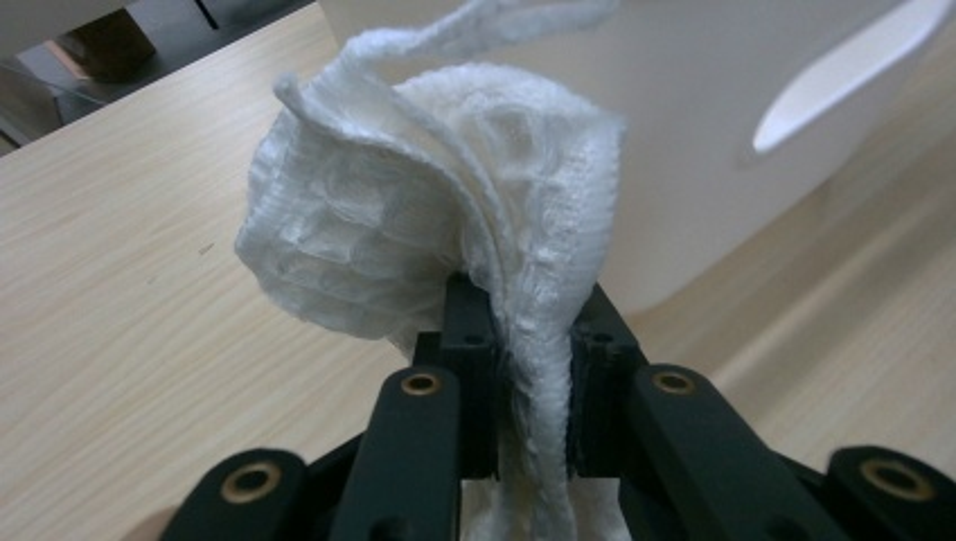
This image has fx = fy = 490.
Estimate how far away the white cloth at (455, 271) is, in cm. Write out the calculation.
Physical size ≈ 6.6 cm
Endpoints: (256, 275), (598, 269)
Size in pixels = √((598 - 256)² + (275 - 269)²) = 342 px
Depth = focal length × physical size / size in pixels = 490 × 6.6 / 342 = 9.5 cm
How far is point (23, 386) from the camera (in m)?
0.24
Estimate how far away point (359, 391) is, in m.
0.21
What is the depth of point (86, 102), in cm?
165.4
